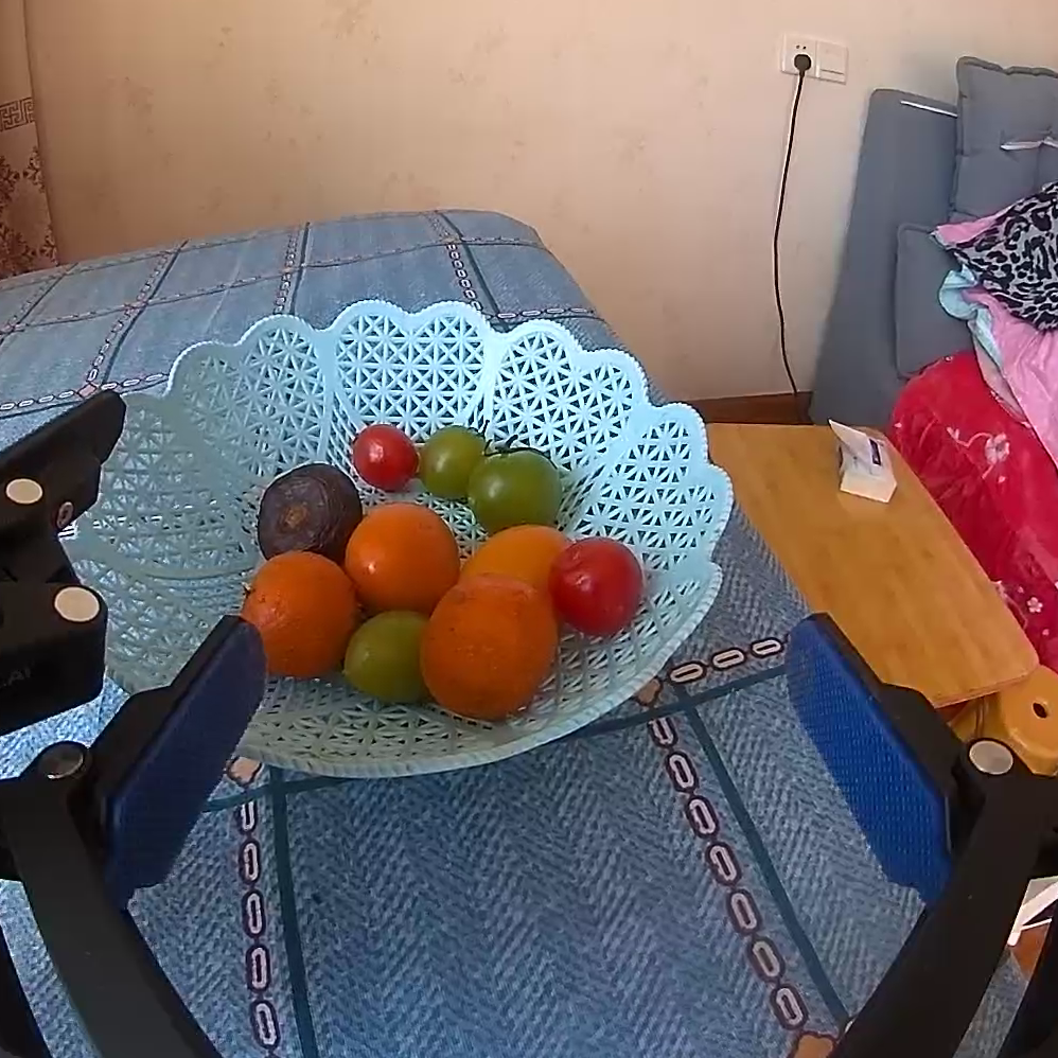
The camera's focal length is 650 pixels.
Prompt: If x increases rightward in the image, is the image x of the dark purple fruit seen at (312, 508) minus the image x of the red tomato seen at (594, 576) positive or negative?
Response: Negative.

Prompt: If this photo were printed and then turned round through a half circle, which side would the pale blue lattice basket seen at (164, 542) be on, right or left?
Response: Right.

Prompt: Is it accurate to tell a viewer of this photo that the dark purple fruit seen at (312, 508) sits on the left side of the red tomato seen at (594, 576)?
Response: Yes.

Prompt: To slide the pale blue lattice basket seen at (164, 542) away from the centre of the photo, which side of it should I push, left or right?
Response: Right.

